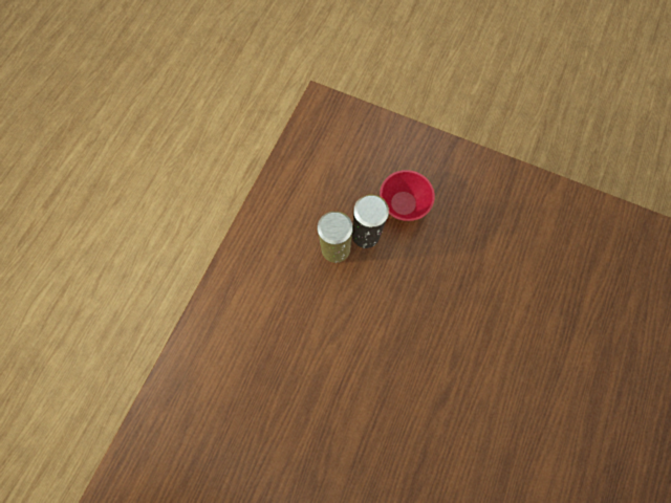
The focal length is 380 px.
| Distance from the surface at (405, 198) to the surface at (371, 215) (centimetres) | 17.0 |
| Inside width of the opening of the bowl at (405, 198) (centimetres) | 9.1 |
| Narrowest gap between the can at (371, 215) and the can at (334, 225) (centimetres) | 0.9 |
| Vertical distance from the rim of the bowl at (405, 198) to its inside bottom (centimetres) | 3.9 |
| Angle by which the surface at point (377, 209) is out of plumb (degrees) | 90 |
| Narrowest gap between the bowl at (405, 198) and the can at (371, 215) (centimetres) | 2.0 |
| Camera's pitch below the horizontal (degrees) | 75 |
